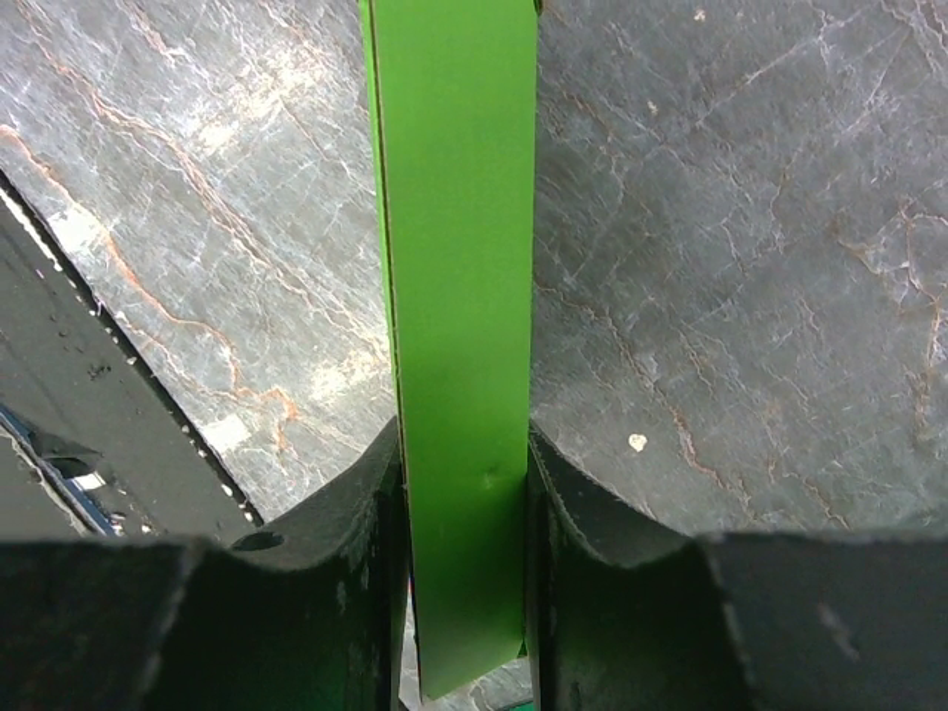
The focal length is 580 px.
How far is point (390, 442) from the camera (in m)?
0.124
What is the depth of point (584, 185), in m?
0.180
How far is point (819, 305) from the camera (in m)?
0.187
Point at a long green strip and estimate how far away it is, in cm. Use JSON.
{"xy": [452, 62], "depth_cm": 7.7}
